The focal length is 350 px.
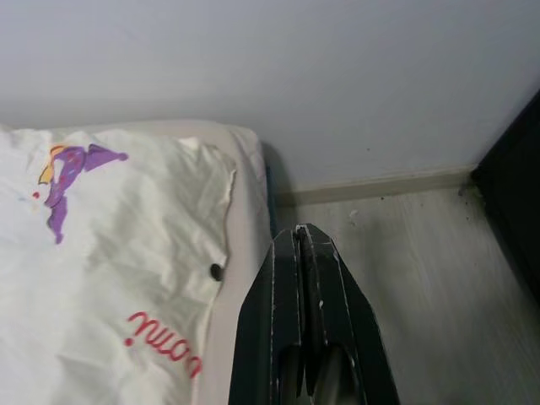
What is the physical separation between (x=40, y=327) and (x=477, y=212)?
36.58 inches

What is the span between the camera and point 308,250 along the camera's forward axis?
87 millimetres

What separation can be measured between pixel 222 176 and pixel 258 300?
1.392ft

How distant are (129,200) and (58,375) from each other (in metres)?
0.178

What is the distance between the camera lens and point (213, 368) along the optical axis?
0.373m

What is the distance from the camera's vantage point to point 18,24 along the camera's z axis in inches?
17.46

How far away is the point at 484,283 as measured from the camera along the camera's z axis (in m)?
0.817

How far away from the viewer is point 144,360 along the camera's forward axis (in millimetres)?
338

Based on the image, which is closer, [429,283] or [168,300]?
[168,300]

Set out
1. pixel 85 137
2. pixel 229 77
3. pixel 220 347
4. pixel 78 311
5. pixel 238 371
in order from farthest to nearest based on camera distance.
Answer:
pixel 229 77 → pixel 85 137 → pixel 220 347 → pixel 78 311 → pixel 238 371

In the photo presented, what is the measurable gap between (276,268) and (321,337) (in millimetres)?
20

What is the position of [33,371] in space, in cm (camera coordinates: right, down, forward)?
(-22.2, 15.2, 32.0)

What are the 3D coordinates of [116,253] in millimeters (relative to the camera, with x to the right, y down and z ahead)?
(-168, 52, 366)

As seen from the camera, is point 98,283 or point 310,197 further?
point 310,197

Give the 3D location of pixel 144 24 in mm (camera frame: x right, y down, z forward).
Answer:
(-174, -236, 459)

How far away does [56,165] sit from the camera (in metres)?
0.423

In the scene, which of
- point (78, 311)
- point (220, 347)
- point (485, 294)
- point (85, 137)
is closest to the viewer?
point (78, 311)

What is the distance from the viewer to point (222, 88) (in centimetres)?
56.5

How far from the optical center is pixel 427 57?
553 millimetres

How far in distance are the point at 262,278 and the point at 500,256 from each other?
3.068 feet

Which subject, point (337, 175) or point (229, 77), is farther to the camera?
point (337, 175)

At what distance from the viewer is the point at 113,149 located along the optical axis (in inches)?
16.59

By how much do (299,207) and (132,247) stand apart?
59.7 cm
